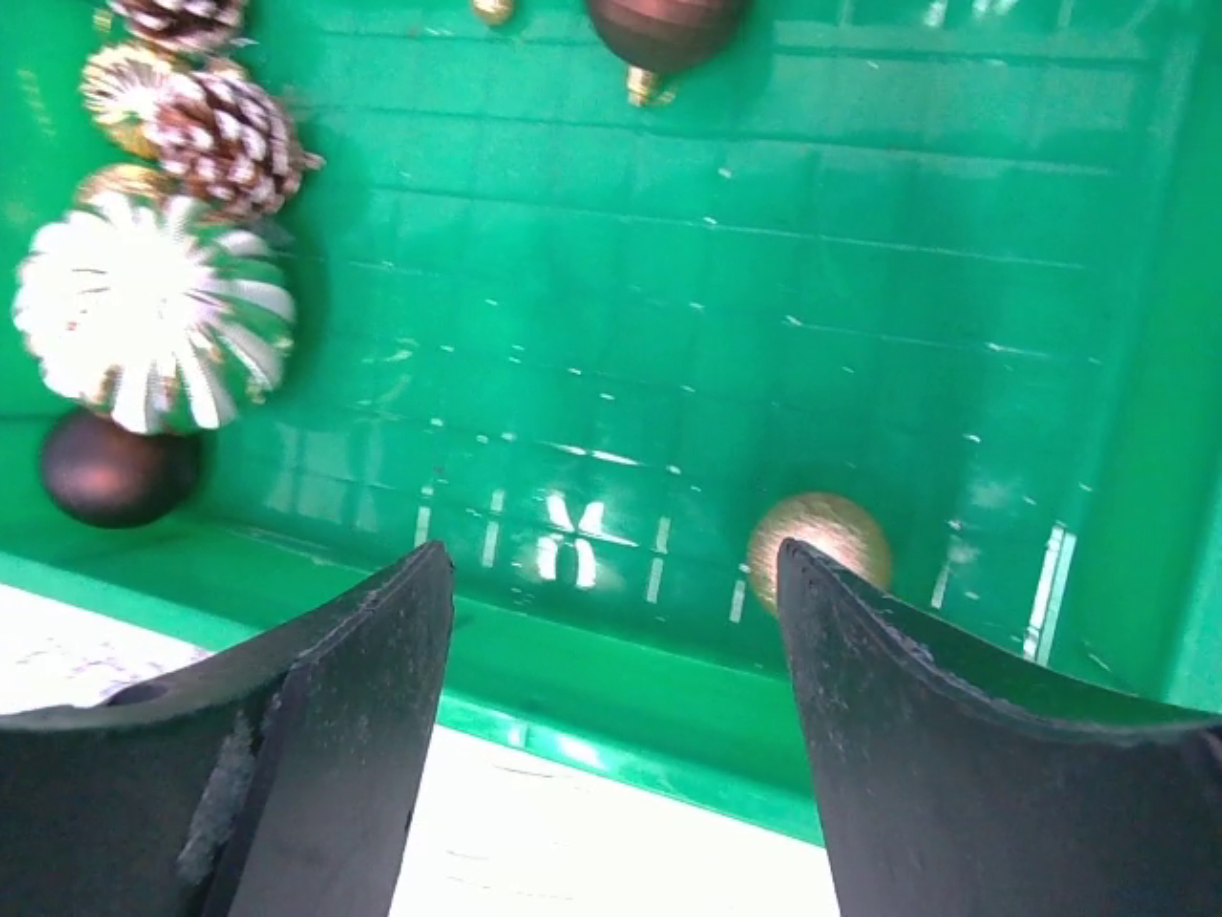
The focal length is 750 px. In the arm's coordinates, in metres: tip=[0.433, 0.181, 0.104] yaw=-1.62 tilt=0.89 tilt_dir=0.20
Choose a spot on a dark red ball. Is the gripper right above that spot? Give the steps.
Dark red ball: pixel (663, 37)
Spot straight below the gripper: (697, 524)
Error right in the picture ≈ 0.000 m
Error up in the picture ≈ 0.132 m
Picture right, in the arm's axes = (cos(yaw), sin(yaw)) = (cos(-1.62), sin(-1.62)) = (-0.049, -0.999)
Picture up, in the arm's axes = (-sin(yaw), cos(yaw)) = (0.999, -0.049)
Move = error right × picture right + error up × picture up = 0.000 × (-0.049, -0.999) + 0.132 × (0.999, -0.049) = (0.132, -0.006) m
Goal = tip + move = (0.433, 0.181) + (0.132, -0.006) = (0.565, 0.175) m
Distance to move = √(0.132² + (-0.006)²) = 0.132 m
Lined up (within 0.02 m)? 0.132 ≥ 0.02, so no
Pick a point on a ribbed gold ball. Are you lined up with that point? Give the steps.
Ribbed gold ball: pixel (825, 520)
Spot straight below the gripper: (697, 524)
Error right in the picture ≈ 0.040 m
Error up in the picture ≈ 0.005 m
Picture right, in the arm's axes = (cos(yaw), sin(yaw)) = (cos(-1.62), sin(-1.62)) = (-0.049, -0.999)
Picture up, in the arm's axes = (-sin(yaw), cos(yaw)) = (0.999, -0.049)
Move = error right × picture right + error up × picture up = 0.040 × (-0.049, -0.999) + 0.005 × (0.999, -0.049) = (0.003, -0.040) m
Goal = tip + move = (0.433, 0.181) + (0.003, -0.040) = (0.436, 0.141) m
Distance to move = √(0.003² + (-0.040)²) = 0.040 m
Lined up (within 0.02 m)? 0.040 ≥ 0.02, so no
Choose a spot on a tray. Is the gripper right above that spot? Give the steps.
Tray: pixel (898, 268)
Spot straight below the gripper: (697, 524)
Error right in the picture ≈ 0.059 m
Error up in the picture ≈ 0.075 m
Picture right, in the arm's axes = (cos(yaw), sin(yaw)) = (cos(-1.62), sin(-1.62)) = (-0.049, -0.999)
Picture up, in the arm's axes = (-sin(yaw), cos(yaw)) = (0.999, -0.049)
Move = error right × picture right + error up × picture up = 0.059 × (-0.049, -0.999) + 0.075 × (0.999, -0.049) = (0.072, -0.063) m
Goal = tip + move = (0.433, 0.181) + (0.072, -0.063) = (0.505, 0.118) m
Distance to move = √(0.072² + (-0.063)²) = 0.096 m
Lined up (within 0.02 m)? 0.096 ≥ 0.02, so no
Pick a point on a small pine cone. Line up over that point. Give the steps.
Small pine cone: pixel (222, 134)
Spot straight below the gripper: (697, 524)
Error right in the picture ≈ -0.140 m
Error up in the picture ≈ 0.123 m
Picture right, in the arm's axes = (cos(yaw), sin(yaw)) = (cos(-1.62), sin(-1.62)) = (-0.049, -0.999)
Picture up, in the arm's axes = (-sin(yaw), cos(yaw)) = (0.999, -0.049)
Move = error right × picture right + error up × picture up = -0.140 × (-0.049, -0.999) + 0.123 × (0.999, -0.049) = (0.130, 0.134) m
Goal = tip + move = (0.433, 0.181) + (0.130, 0.134) = (0.563, 0.315) m
Distance to move = √(0.130² + 0.134²) = 0.187 m
Lined up before the move (within 0.02 m)? 0.187 ≥ 0.02, so no
